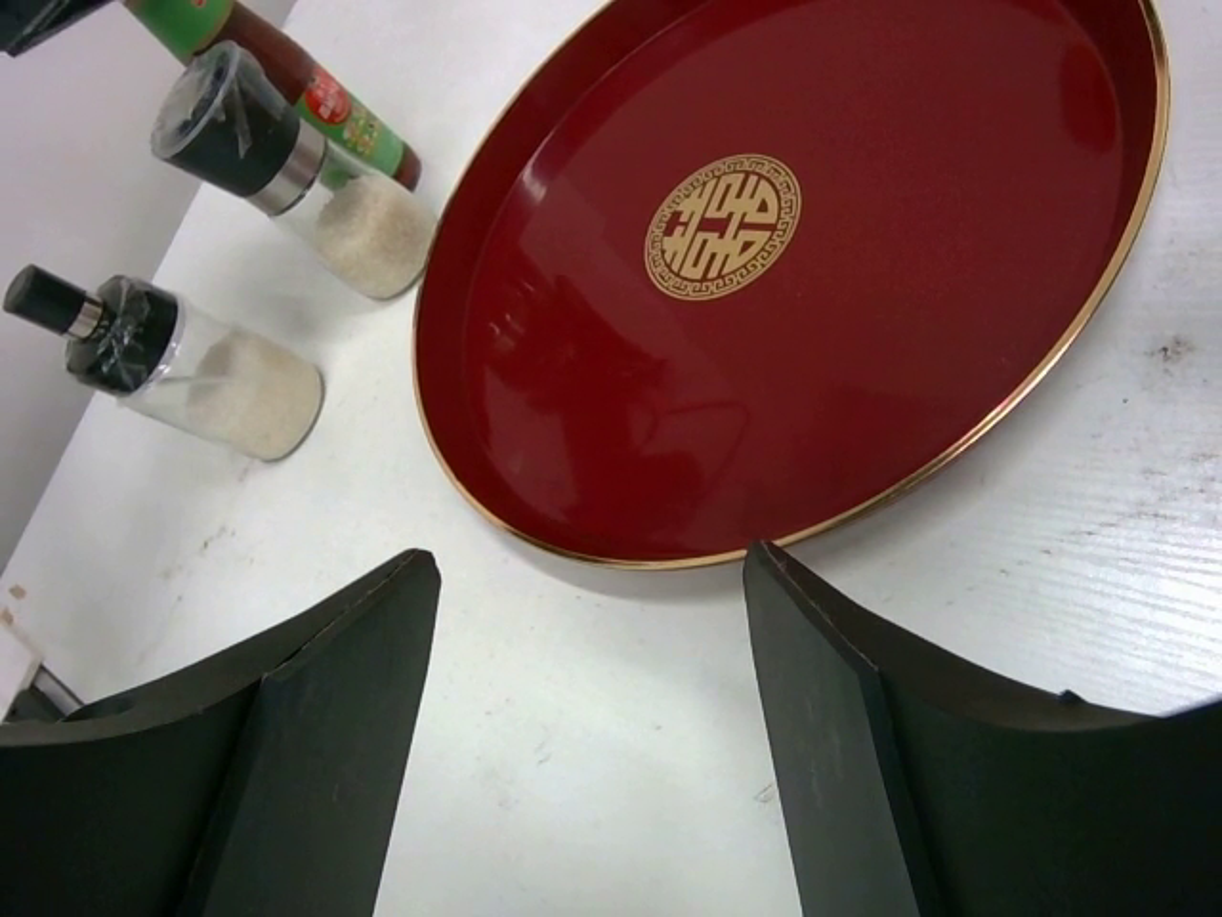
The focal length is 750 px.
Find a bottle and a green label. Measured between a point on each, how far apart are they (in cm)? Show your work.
Bottle: pixel (214, 381), depth ≈ 38.2 cm
Green label: pixel (329, 106), depth ≈ 41.3 cm
Difference across the image ≈ 16.3 cm
Depth difference = 41.3 − 38.2 = 3.1 cm
Distance = √(difference across the image² + depth difference²) = √(16.3² + 3.1²) = 16.6 cm
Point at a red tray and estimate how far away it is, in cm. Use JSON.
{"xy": [766, 249], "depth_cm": 29.3}
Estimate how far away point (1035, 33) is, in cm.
26.2
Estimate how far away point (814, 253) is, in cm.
27.9
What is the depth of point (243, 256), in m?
0.560
